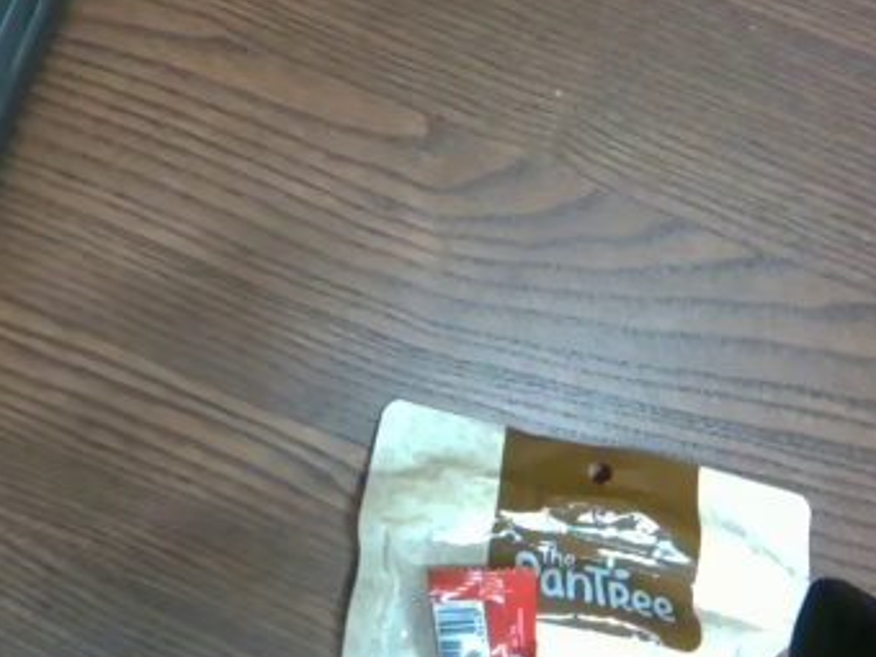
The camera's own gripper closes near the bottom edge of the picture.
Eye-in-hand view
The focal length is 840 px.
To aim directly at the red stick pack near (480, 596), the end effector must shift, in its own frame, down.
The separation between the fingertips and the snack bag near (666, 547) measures 22cm.
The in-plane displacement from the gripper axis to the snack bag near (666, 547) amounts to 11cm to the right and 11cm down.
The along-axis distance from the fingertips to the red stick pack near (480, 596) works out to 13cm.
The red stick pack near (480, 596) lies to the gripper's right.
